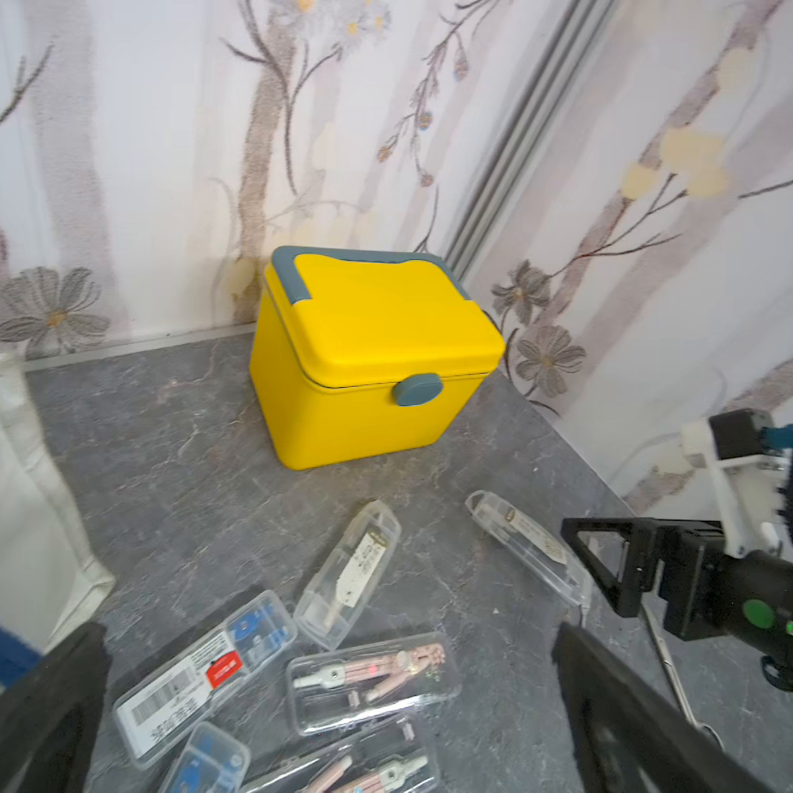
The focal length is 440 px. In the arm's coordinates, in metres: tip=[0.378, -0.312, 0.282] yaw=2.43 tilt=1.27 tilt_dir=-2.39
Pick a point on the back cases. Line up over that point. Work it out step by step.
Back cases: at (207, 673)
Going straight down, the gripper lands at: (197, 789)
Gap right in the image ≈ -0.006 m (measured in the arm's xy plane; from this camera angle, the point appears right of the landing spot)
Gap up in the image ≈ 0.054 m
Image right, in the arm's axes = (cos(yaw), sin(yaw)) = (cos(2.43), sin(2.43)) = (-0.757, 0.653)
Image up, in the arm's axes = (-sin(yaw), cos(yaw)) = (-0.653, -0.757)
Move = gap right × image right + gap up × image up = -0.006 × (-0.757, 0.653) + 0.054 × (-0.653, -0.757) = (-0.031, -0.045) m
New position = tip + move = (0.378, -0.312) + (-0.031, -0.045) = (0.347, -0.357) m
Length of the move = √((-0.031)² + (-0.045)²) = 0.055 m
Lined up before the move (within 0.02 m)? 0.055 ≥ 0.02, so no
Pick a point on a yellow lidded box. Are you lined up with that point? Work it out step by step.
Yellow lidded box: at (374, 358)
Going straight down, the gripper lands at: (197, 789)
Gap right in the image ≈ 0.073 m
Gap up in the image ≈ 0.234 m
Image right, in the arm's axes = (cos(yaw), sin(yaw)) = (cos(2.43), sin(2.43)) = (-0.757, 0.653)
Image up, in the arm's axes = (-sin(yaw), cos(yaw)) = (-0.653, -0.757)
Move = gap right × image right + gap up × image up = 0.073 × (-0.757, 0.653) + 0.234 × (-0.653, -0.757) = (-0.208, -0.129) m
New position = tip + move = (0.378, -0.312) + (-0.208, -0.129) = (0.170, -0.441) m
Length of the move = √((-0.208)² + (-0.129)²) = 0.245 m
Lined up (within 0.02 m)? 0.245 ≥ 0.02, so no
